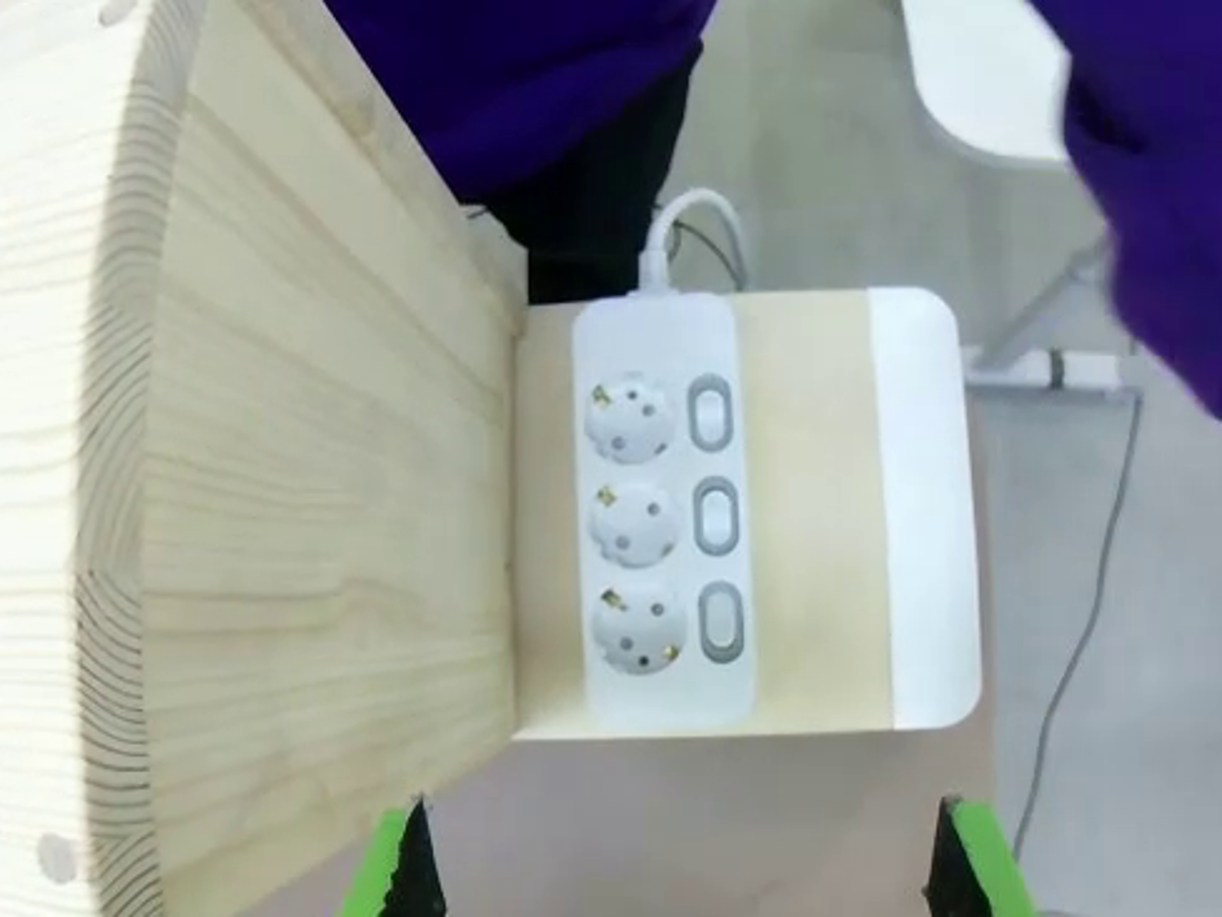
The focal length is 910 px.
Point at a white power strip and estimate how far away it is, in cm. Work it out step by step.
Location: (659, 424)
Edge pixels: (653, 297), (673, 730)
Size in the image = √((673 − 653)² + (730 − 297)²) = 433 px
Actual size ≈ 17.7 cm
Depth = focal length × actual size ÷ size in the image = 910 × 17.7 ÷ 433 = 37.2 cm
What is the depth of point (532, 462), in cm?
40.5
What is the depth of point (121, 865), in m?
0.118
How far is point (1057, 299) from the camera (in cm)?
97.1
